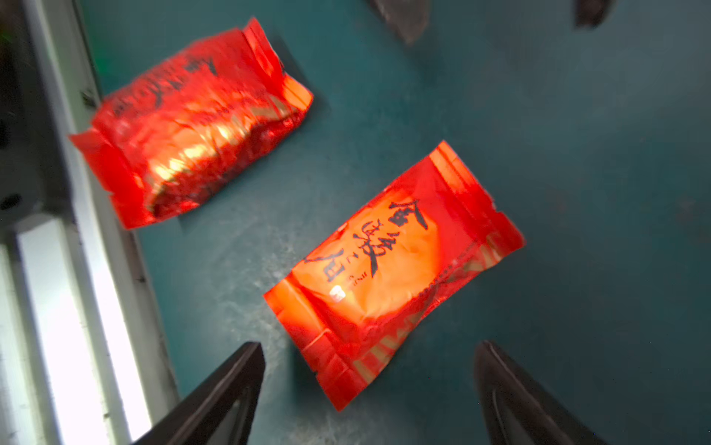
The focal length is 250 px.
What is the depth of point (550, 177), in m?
0.132
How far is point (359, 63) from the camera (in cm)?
14.5
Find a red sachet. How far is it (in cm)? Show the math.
Pixel: (430, 234)
Edges: (301, 352), (485, 191)
Span in pixels = sqrt((485 - 301)^2 + (352 - 191)^2) = 244 px
Actual span ≈ 10.1 cm
Distance from the camera = focal length * actual span / span in pixels = 250 * 10.1 / 244 = 10.3 cm
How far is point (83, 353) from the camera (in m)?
0.121
